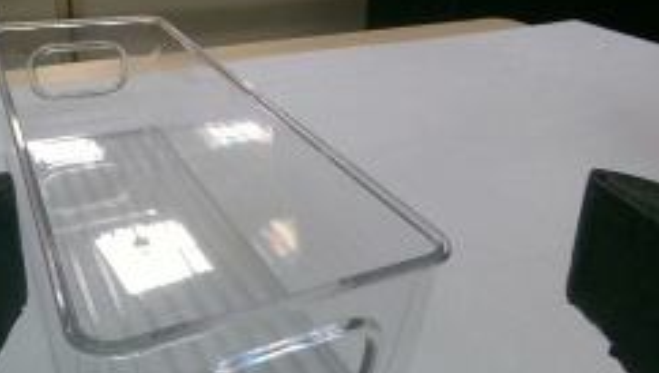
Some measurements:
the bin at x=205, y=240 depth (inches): 11
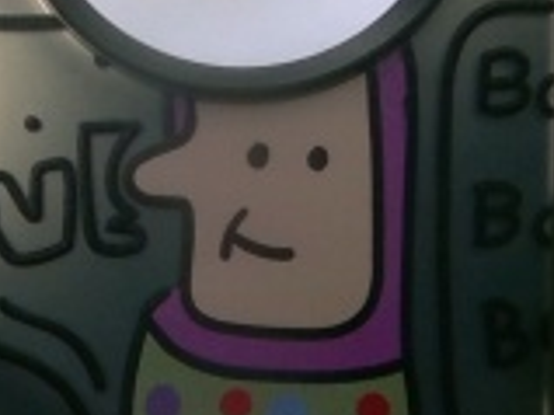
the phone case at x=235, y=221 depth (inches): 3
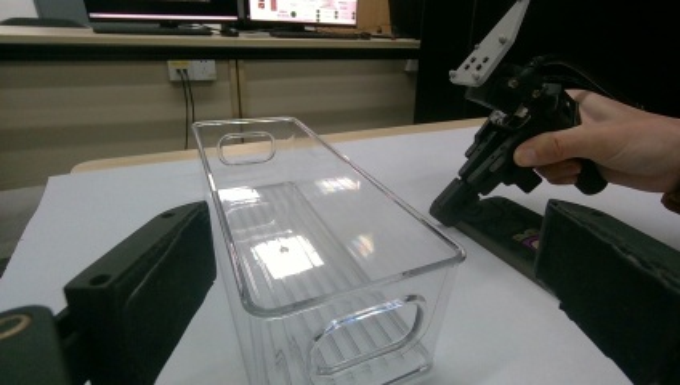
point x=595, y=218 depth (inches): 3
